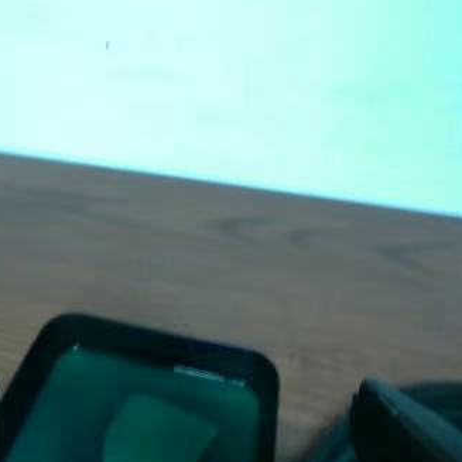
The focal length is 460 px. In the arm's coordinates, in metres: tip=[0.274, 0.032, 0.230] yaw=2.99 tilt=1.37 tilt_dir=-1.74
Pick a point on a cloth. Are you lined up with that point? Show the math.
Cloth: pixel (161, 437)
Going straight down, the gripper lands: below the image
Gap right in the image: about 0.006 m
Gap up in the image: about 0.109 m
Image right, in the arm's axes = (cos(yaw), sin(yaw)) = (cos(2.99), sin(2.99)) = (-0.989, 0.151)
Image up, in the arm's axes = (-sin(yaw), cos(yaw)) = (-0.151, -0.989)
Move = gap right * image right + gap up * image up = 0.006 * (-0.989, 0.151) + 0.109 * (-0.151, -0.989) = (-0.022, -0.107) m
Target = tip + move = (0.274, 0.032) + (-0.022, -0.107) = (0.252, -0.075) m
Length of the move = sqrt((-0.022)^2 + (-0.107)^2) = 0.109 m
Lined up (within 0.02 m)? 0.109 >= 0.02, so no
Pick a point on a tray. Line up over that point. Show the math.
Tray: pixel (147, 358)
Going straight down, the gripper lands: below the image
Gap right in the image: about -0.008 m
Gap up in the image: about 0.189 m
Image right, in the arm's axes = (cos(yaw), sin(yaw)) = (cos(2.99), sin(2.99)) = (-0.989, 0.151)
Image up, in the arm's axes = (-sin(yaw), cos(yaw)) = (-0.151, -0.989)
Move = gap right * image right + gap up * image up = -0.008 * (-0.989, 0.151) + 0.189 * (-0.151, -0.989) = (-0.021, -0.188) m
Target = tip + move = (0.274, 0.032) + (-0.021, -0.188) = (0.253, -0.156) m
Length of the move = sqrt((-0.021)^2 + (-0.188)^2) = 0.189 m
Lined up before the move (within 0.02 m)? 0.189 >= 0.02, so no
